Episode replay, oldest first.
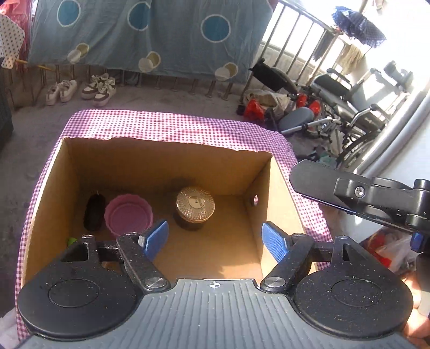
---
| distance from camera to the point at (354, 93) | 119.3 centimetres |
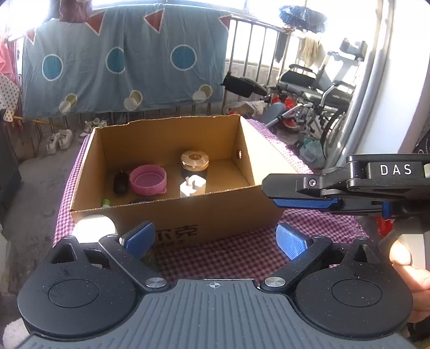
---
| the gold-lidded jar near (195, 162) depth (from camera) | 37.4 centimetres |
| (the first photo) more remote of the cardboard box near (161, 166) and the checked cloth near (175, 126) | the checked cloth |
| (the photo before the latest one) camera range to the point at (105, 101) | 109.0 centimetres |
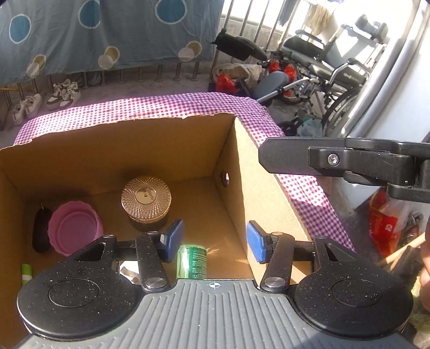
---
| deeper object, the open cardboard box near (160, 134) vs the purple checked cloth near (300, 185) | the purple checked cloth |
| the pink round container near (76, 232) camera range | 19.2 centimetres |
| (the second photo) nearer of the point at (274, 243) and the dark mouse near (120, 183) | the point at (274, 243) |
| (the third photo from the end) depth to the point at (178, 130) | 44.5 centimetres |
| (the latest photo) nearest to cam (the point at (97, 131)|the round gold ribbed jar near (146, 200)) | the point at (97, 131) |
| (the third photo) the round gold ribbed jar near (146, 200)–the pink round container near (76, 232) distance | 10.1 centimetres |
